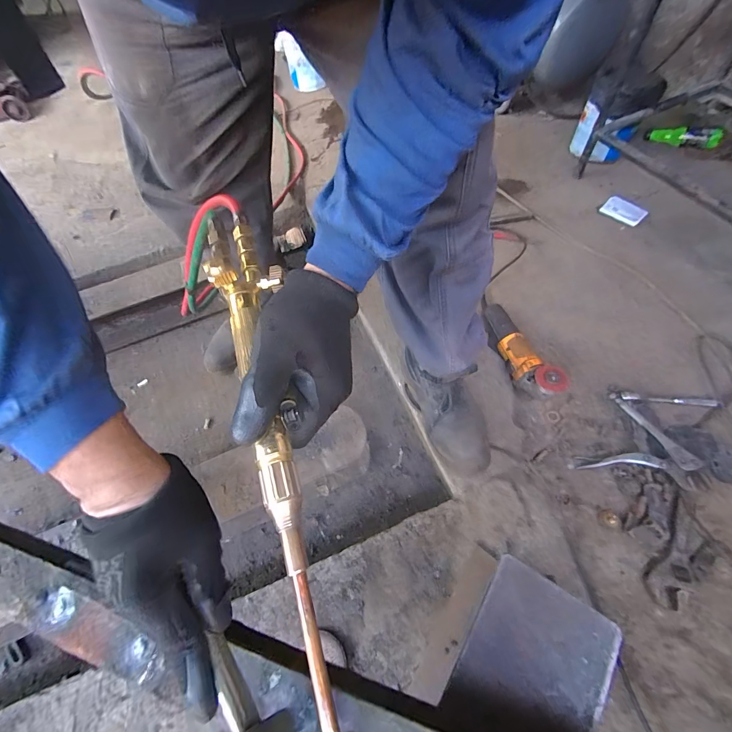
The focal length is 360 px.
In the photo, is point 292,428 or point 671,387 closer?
point 292,428

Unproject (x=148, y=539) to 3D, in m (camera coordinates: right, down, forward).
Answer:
(-0.157, 0.125, 0.257)

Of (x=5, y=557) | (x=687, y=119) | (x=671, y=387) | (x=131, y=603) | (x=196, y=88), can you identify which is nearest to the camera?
(x=131, y=603)

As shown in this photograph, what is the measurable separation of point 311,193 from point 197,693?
126.2cm

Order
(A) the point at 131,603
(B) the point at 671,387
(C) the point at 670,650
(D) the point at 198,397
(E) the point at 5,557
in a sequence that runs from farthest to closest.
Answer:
(D) the point at 198,397, (B) the point at 671,387, (C) the point at 670,650, (E) the point at 5,557, (A) the point at 131,603

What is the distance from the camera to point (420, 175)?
10.83 inches

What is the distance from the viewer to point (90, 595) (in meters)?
0.35

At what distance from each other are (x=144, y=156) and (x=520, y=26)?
0.58 meters

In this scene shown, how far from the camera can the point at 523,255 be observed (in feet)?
3.14

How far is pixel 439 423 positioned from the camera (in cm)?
67.1

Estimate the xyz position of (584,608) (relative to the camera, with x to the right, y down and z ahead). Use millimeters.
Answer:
(226, 250, 368)

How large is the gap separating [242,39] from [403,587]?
784 mm

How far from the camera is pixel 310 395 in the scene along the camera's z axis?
0.858ft

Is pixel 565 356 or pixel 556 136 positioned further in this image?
pixel 556 136

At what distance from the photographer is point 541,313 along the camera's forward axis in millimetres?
886

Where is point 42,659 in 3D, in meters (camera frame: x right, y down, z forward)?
(-0.613, 0.558, 0.676)

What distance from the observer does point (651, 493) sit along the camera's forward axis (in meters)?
0.65

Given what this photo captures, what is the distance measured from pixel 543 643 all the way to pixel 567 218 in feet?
3.64

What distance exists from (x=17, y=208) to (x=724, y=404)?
1.12 m

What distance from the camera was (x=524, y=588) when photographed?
14.89 inches

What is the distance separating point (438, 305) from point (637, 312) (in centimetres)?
67.9

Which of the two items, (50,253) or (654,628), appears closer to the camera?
(50,253)

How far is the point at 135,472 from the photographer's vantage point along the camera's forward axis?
10.52 inches
